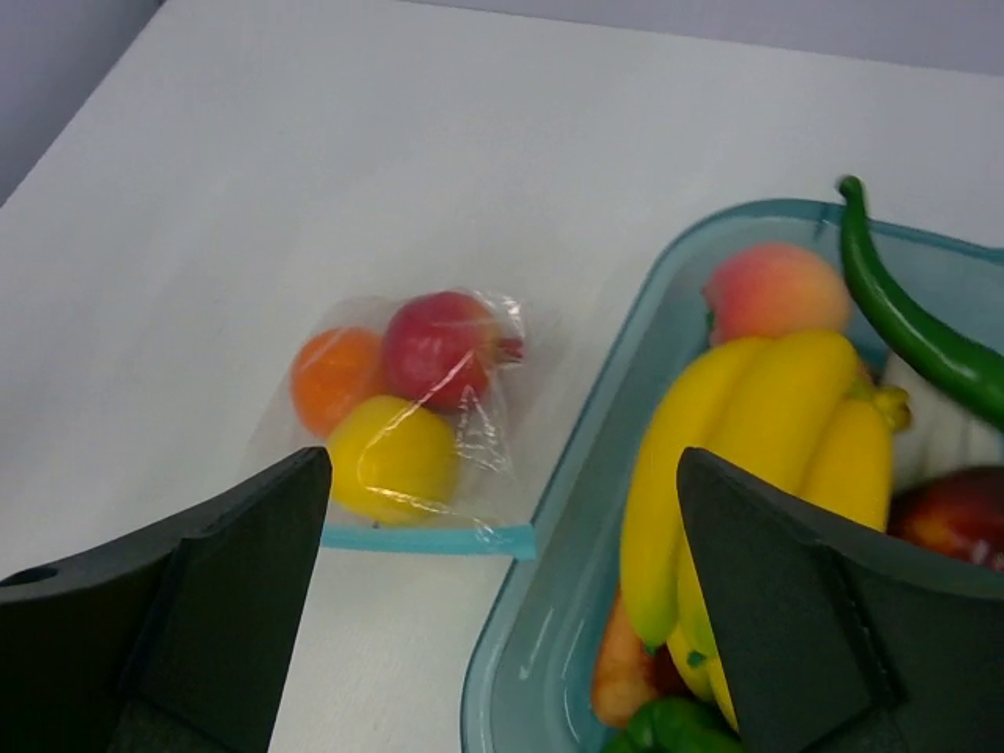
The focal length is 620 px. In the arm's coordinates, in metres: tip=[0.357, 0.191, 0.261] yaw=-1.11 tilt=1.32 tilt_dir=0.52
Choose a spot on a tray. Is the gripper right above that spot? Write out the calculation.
Tray: at (527, 623)
Going straight down, the gripper lands at: (592, 587)
Gap right in the picture ≈ -0.027 m
Gap up in the picture ≈ -0.025 m
Picture right, in the arm's axes = (cos(yaw), sin(yaw)) = (cos(-1.11), sin(-1.11)) = (0.445, -0.896)
Picture up, in the arm's axes = (-sin(yaw), cos(yaw)) = (0.896, 0.445)
Move = gap right * picture right + gap up * picture up = -0.027 * (0.445, -0.896) + (-0.025) * (0.896, 0.445) = (-0.034, 0.013) m
New position = tip + move = (0.357, 0.191) + (-0.034, 0.013) = (0.323, 0.204) m
Distance to move = sqrt((-0.034)^2 + 0.013^2) = 0.036 m
Lined up (within 0.02 m)? 0.036 >= 0.02, so no
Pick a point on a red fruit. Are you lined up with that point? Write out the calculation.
Red fruit: at (444, 344)
Going straight down, the gripper lands at: (592, 587)
Gap right in the picture ≈ -0.069 m
Gap up in the picture ≈ 0.125 m
Picture right, in the arm's axes = (cos(yaw), sin(yaw)) = (cos(-1.11), sin(-1.11)) = (0.445, -0.896)
Picture up, in the arm's axes = (-sin(yaw), cos(yaw)) = (0.896, 0.445)
Move = gap right * picture right + gap up * picture up = -0.069 * (0.445, -0.896) + 0.125 * (0.896, 0.445) = (0.081, 0.117) m
New position = tip + move = (0.357, 0.191) + (0.081, 0.117) = (0.438, 0.308) m
Distance to move = sqrt(0.081^2 + 0.117^2) = 0.142 m
Lined up (within 0.02 m)? 0.142 >= 0.02, so no
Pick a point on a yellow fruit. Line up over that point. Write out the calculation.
Yellow fruit: at (396, 461)
Going straight down, the gripper lands at: (592, 587)
Gap right in the picture ≈ -0.097 m
Gap up in the picture ≈ 0.059 m
Picture right, in the arm's axes = (cos(yaw), sin(yaw)) = (cos(-1.11), sin(-1.11)) = (0.445, -0.896)
Picture up, in the arm's axes = (-sin(yaw), cos(yaw)) = (0.896, 0.445)
Move = gap right * picture right + gap up * picture up = -0.097 * (0.445, -0.896) + 0.059 * (0.896, 0.445) = (0.010, 0.113) m
New position = tip + move = (0.357, 0.191) + (0.010, 0.113) = (0.367, 0.304) m
Distance to move = sqrt(0.010^2 + 0.113^2) = 0.113 m
Lined up to begin with (within 0.02 m)? 0.113 >= 0.02, so no
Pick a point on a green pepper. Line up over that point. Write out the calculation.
Green pepper: at (953, 361)
Going straight down, the gripper lands at: (592, 587)
Gap right in the picture ≈ 0.188 m
Gap up in the picture ≈ 0.090 m
Picture right, in the arm's axes = (cos(yaw), sin(yaw)) = (cos(-1.11), sin(-1.11)) = (0.445, -0.896)
Picture up, in the arm's axes = (-sin(yaw), cos(yaw)) = (0.896, 0.445)
Move = gap right * picture right + gap up * picture up = 0.188 * (0.445, -0.896) + 0.090 * (0.896, 0.445) = (0.164, -0.128) m
New position = tip + move = (0.357, 0.191) + (0.164, -0.128) = (0.521, 0.063) m
Distance to move = sqrt(0.164^2 + (-0.128)^2) = 0.208 m
Lined up to begin with (within 0.02 m)? 0.208 >= 0.02, so no
